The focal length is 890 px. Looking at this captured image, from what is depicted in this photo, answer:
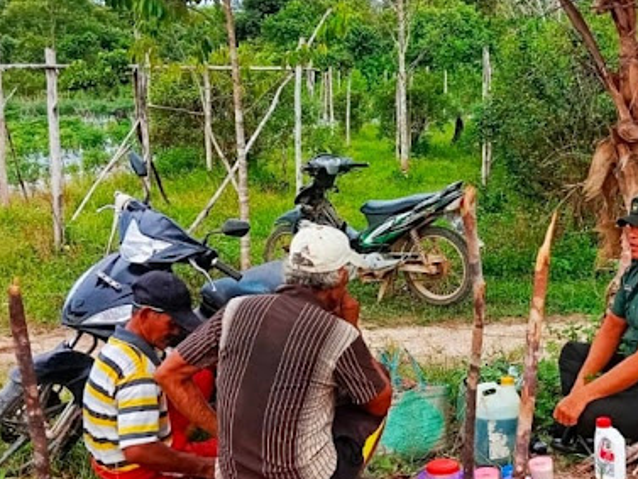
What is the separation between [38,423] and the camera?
2.88 metres

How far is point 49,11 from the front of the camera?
96.4ft

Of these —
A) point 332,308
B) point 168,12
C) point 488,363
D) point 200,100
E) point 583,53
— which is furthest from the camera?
point 200,100

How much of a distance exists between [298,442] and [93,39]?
28515 millimetres

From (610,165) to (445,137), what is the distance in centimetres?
1477

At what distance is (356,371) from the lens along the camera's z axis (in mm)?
3366

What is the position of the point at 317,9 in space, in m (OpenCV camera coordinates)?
(-0.04, -5.62, 21.76)

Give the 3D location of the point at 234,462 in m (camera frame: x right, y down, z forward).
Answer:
(-0.31, 0.84, 3.43)

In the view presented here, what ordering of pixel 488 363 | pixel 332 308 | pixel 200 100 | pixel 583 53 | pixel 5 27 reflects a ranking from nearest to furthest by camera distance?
pixel 332 308 < pixel 488 363 < pixel 583 53 < pixel 200 100 < pixel 5 27

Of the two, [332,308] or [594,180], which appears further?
[594,180]

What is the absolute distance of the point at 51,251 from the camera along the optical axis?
888 cm

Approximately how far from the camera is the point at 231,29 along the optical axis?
7.32 meters

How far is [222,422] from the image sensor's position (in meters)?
3.45

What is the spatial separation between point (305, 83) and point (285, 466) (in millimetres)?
13995

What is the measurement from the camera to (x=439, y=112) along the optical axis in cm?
1707

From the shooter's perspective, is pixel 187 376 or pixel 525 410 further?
pixel 187 376

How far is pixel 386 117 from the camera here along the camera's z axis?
18.0m

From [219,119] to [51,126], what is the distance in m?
4.43

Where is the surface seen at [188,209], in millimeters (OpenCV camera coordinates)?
(-1572, -374, 11067)

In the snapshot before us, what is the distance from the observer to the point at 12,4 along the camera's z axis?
29139 mm

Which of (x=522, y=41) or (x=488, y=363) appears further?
(x=522, y=41)

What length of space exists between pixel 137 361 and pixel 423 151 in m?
14.3

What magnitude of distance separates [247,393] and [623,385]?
180cm
